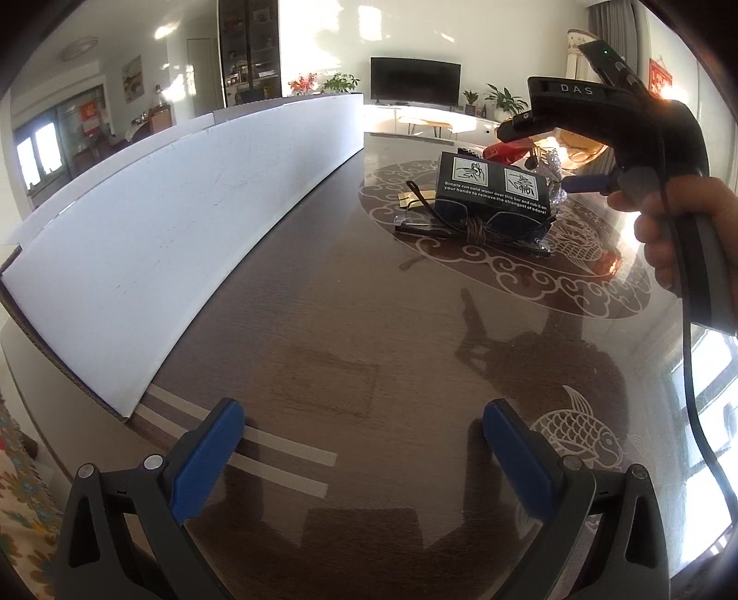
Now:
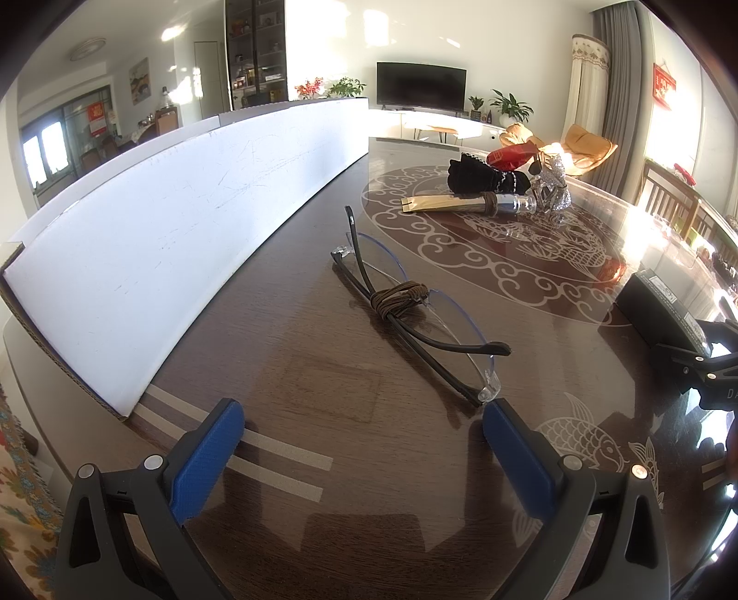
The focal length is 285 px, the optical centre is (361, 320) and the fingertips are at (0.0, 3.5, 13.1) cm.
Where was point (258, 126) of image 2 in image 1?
[253, 122]
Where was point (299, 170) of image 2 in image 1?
[295, 166]
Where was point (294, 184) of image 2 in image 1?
[291, 180]
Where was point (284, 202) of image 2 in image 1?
[281, 199]
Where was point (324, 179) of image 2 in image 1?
[321, 175]
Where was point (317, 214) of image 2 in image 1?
[314, 210]
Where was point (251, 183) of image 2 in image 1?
[248, 180]
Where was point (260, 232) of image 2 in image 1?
[258, 229]
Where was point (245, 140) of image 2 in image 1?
[241, 136]
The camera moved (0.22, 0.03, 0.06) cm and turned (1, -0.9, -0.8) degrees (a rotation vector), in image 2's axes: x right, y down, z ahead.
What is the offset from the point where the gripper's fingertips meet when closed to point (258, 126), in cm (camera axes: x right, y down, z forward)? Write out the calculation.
In image 1: (253, 122)
Lens distortion: too large to triangulate
Depth by eye ≈ 15.6 cm
Right of the camera ≈ -7.2 cm
Down from the camera ≈ -13.6 cm
Offset = (right, down, depth) - fingertips = (-7.2, -13.6, 15.6) - (0.0, 3.5, 13.1) = (-7.2, -17.1, 2.5) cm
Is that point where the fingertips would close? no
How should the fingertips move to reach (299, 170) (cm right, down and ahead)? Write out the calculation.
In image 1: (295, 166)
Lens distortion: too large to triangulate
Depth by eye ≈ 23.3 cm
Right of the camera ≈ -5.8 cm
Down from the camera ≈ -13.9 cm
Offset = (right, down, depth) - fingertips = (-5.8, -13.9, 23.3) - (0.0, 3.5, 13.1) = (-5.8, -17.4, 10.2) cm
Is that point where the fingertips would close? no
